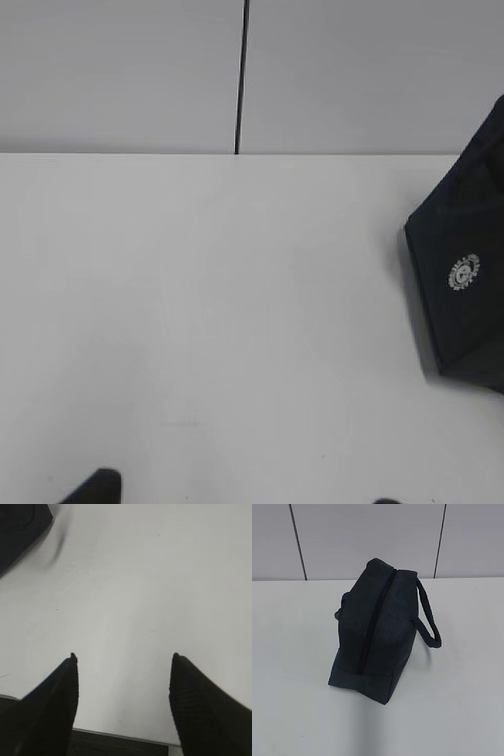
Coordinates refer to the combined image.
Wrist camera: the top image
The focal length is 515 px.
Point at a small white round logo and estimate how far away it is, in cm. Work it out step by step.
Position in the image: (463, 272)
Edges: (449, 286), (478, 257)
Size in the image = √((478 - 449)² + (286 - 257)²) = 41 px
True size ≈ 3.3 cm
Depth = focal length × true size / size in the image = 515 × 3.3 / 41 = 41.5 cm
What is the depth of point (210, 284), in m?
0.487
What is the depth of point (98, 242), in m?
0.526
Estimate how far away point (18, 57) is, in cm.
59.7
